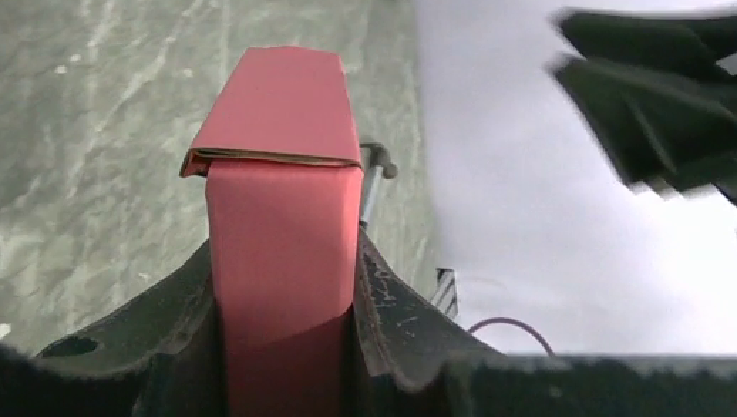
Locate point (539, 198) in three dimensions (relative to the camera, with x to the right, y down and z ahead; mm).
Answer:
(220, -14, 815)

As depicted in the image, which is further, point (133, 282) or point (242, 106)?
point (133, 282)

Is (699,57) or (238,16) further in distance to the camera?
(238,16)

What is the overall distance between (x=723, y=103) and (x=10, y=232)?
1.072 feet

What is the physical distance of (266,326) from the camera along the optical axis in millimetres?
101

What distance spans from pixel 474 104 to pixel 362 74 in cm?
25.2

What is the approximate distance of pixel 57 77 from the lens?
0.278 m

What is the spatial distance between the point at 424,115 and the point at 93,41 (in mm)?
585

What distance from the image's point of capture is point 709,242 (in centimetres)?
75.6

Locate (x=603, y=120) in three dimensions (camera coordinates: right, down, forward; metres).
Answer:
(0.119, -0.045, 0.319)

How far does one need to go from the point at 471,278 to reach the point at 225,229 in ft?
2.688

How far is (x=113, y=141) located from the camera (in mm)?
311

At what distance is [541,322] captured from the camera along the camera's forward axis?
87.3 cm

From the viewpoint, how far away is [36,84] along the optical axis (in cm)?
26.7

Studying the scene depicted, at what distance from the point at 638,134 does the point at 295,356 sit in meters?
0.271

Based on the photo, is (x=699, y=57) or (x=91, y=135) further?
(x=699, y=57)

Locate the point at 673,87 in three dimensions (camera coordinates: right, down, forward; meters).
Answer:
(0.143, -0.057, 0.294)

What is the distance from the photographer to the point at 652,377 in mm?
35

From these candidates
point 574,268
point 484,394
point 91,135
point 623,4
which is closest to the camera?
point 484,394

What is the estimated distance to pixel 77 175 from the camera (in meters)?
0.292

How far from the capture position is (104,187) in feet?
1.008

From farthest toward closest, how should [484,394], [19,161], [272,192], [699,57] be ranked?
[699,57]
[19,161]
[272,192]
[484,394]

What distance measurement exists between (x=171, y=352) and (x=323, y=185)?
0.111 feet
